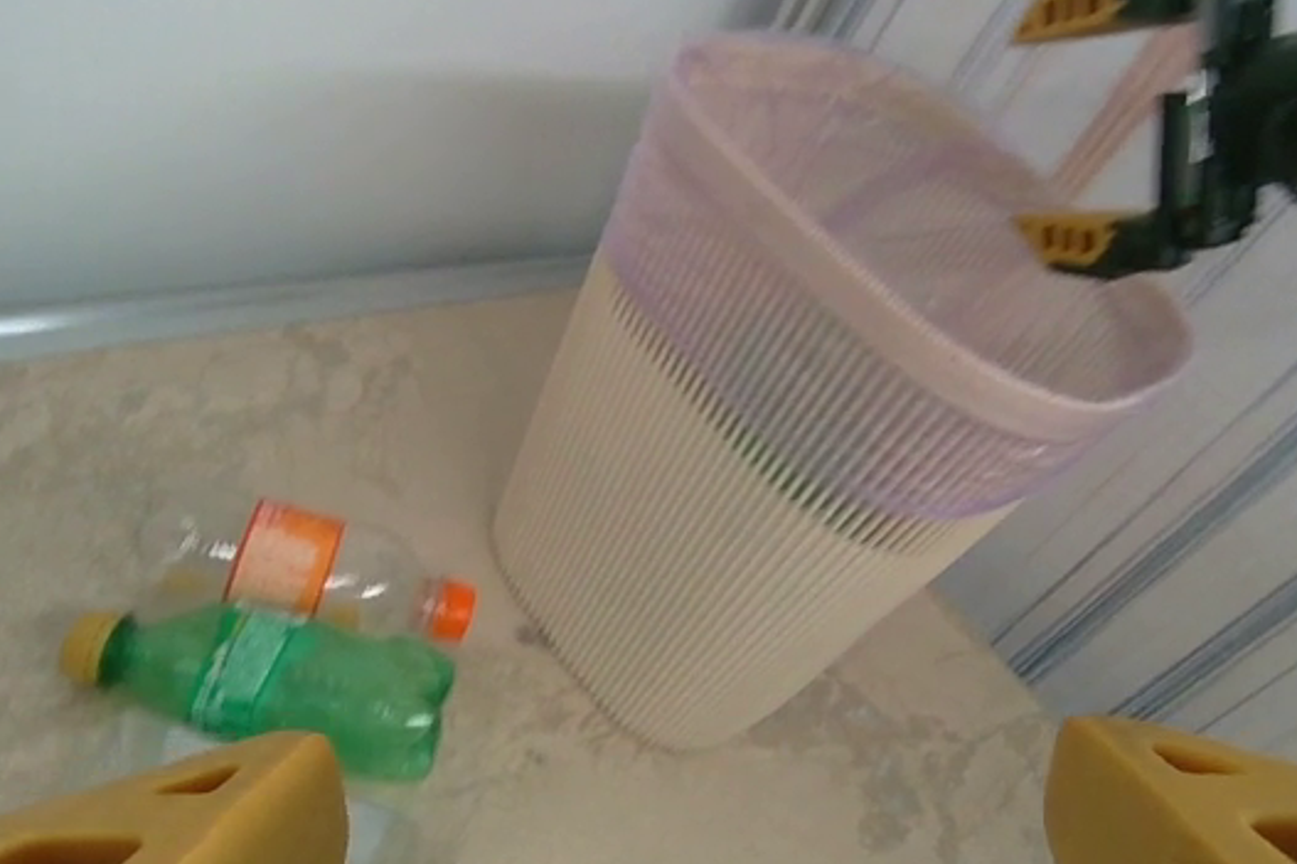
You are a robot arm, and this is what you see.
Compute the position of the orange label relative to the camera in mm. Axis convention: x right, y down, z forward.
=> (-171, 70, 440)
